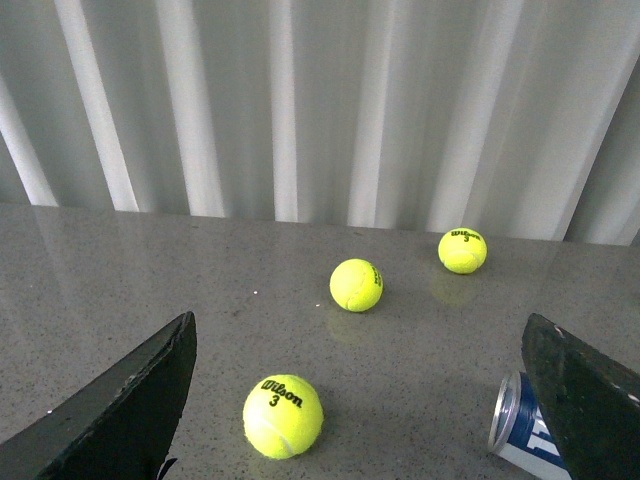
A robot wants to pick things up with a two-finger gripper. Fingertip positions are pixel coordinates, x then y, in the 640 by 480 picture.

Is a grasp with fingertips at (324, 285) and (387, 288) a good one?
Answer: Yes

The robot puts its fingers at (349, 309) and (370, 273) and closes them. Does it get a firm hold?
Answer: Yes

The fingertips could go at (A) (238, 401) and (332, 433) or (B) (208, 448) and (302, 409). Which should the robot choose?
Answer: A

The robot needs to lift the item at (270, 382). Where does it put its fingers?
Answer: [[230, 421], [333, 418]]

